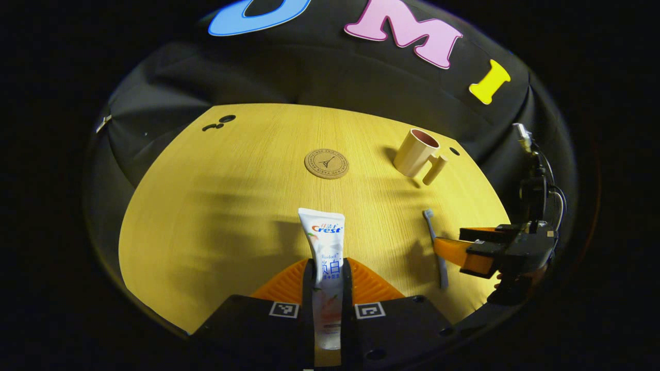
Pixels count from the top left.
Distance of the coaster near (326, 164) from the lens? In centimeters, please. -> 33.3 centimeters
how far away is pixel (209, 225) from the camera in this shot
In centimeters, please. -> 20.3 centimeters
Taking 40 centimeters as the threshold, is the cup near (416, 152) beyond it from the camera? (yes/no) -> no
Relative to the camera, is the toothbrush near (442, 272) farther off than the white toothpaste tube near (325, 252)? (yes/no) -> yes
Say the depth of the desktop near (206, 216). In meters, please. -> 0.210 meters
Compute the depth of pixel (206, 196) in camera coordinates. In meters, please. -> 0.231 meters
